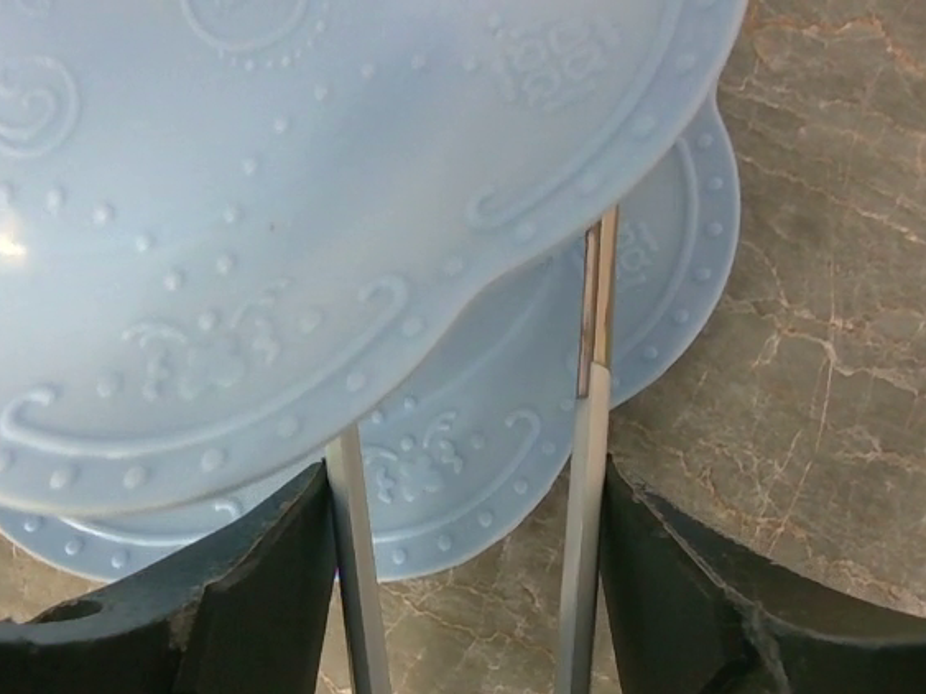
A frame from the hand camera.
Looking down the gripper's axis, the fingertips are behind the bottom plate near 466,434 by 36 millimeters.
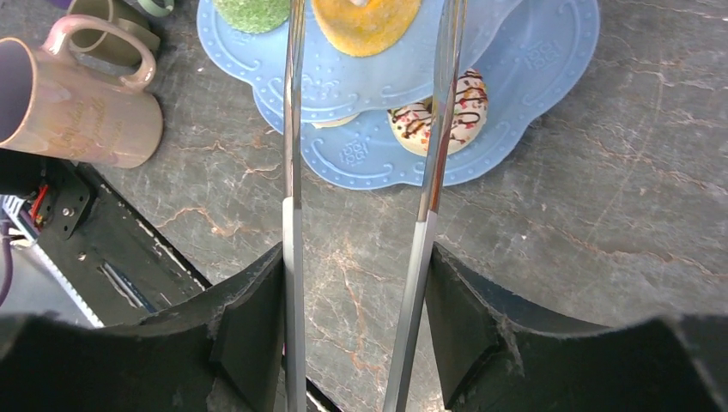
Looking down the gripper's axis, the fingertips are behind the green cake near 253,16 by 133 millimeters.
